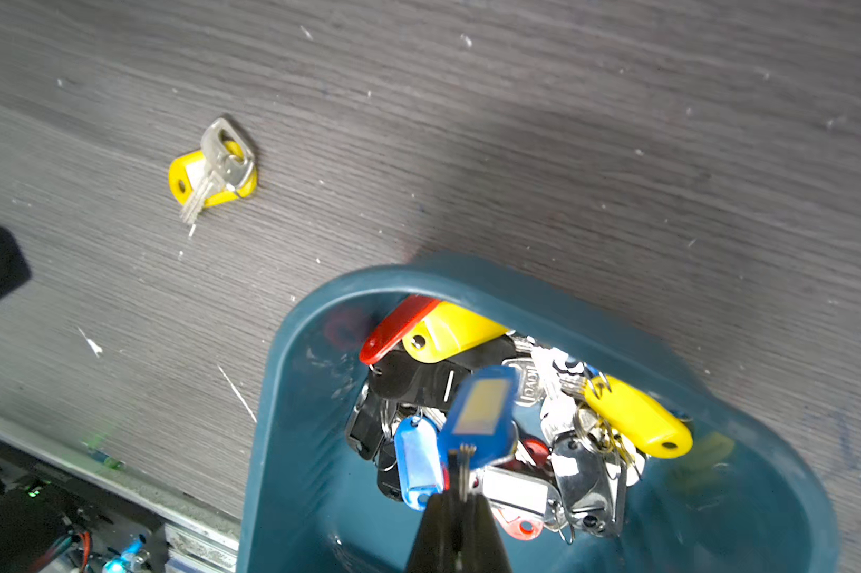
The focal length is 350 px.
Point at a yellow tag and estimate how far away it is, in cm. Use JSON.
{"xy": [632, 413], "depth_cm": 13.7}
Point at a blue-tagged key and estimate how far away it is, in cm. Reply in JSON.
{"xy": [415, 467], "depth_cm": 15.6}
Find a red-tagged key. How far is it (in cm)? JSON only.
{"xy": [390, 325], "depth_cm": 12.9}
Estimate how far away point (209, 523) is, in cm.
27.9
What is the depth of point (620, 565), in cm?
16.6
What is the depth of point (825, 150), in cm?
11.0
